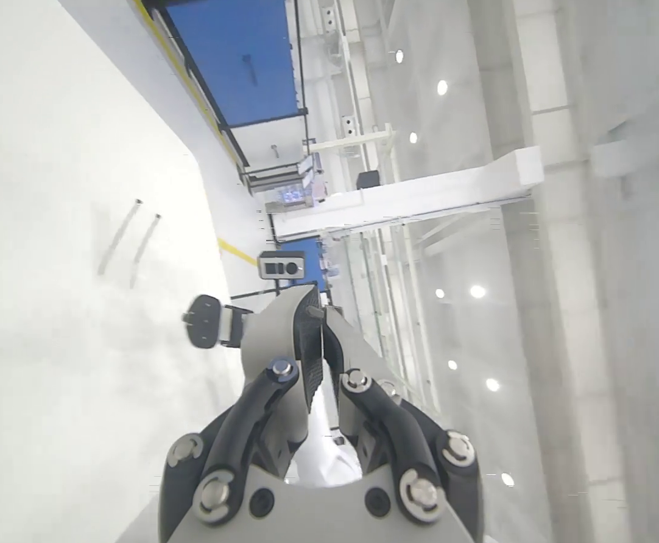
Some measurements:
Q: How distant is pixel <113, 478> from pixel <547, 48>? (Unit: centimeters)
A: About 425.1 centimeters apart.
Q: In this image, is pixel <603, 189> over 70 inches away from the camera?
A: Yes.
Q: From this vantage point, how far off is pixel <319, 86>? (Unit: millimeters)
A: That's 3966 millimeters.
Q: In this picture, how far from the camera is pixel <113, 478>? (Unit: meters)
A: About 0.234 meters from the camera.
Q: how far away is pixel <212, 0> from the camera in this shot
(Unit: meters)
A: That's 1.476 meters.
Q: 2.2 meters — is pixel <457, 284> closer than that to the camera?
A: No.
